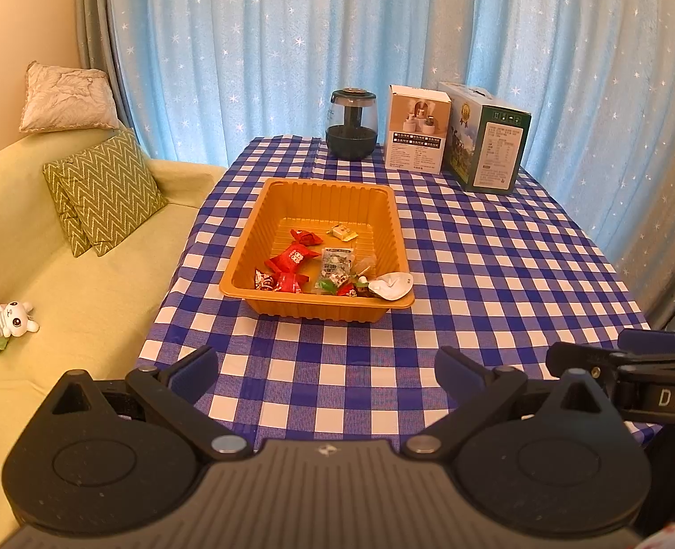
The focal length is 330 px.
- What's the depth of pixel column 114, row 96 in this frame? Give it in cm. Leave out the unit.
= 105.4
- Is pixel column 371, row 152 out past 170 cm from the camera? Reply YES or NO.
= NO
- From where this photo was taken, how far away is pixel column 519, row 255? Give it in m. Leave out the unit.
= 0.536
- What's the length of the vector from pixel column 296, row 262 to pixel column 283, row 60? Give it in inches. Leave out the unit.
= 32.6
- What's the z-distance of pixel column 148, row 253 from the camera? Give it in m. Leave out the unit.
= 0.992
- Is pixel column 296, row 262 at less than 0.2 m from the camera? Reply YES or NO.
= NO
